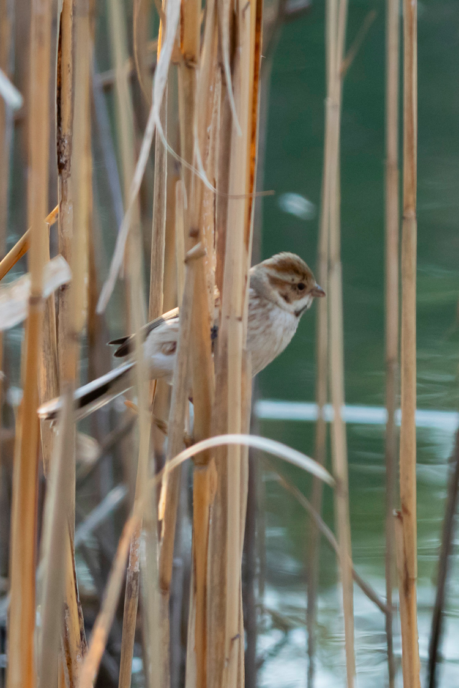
Query: Check whether the distance from the camera to the dried reed stalk near <330, 539> exceeds 9.7 inches.
A. Yes
B. No
Result: A
Query: At what distance from the camera does the dried reed leaf near <256, 445> appear?
A. 12.3 inches
B. 8.1 inches
C. 18.6 inches
D. 28.2 inches
Result: C
Query: Depth to the point at <227, 591>, please.
A. 6.0 inches
B. 20.0 inches
C. 11.0 inches
D. 3.3 inches
Result: B
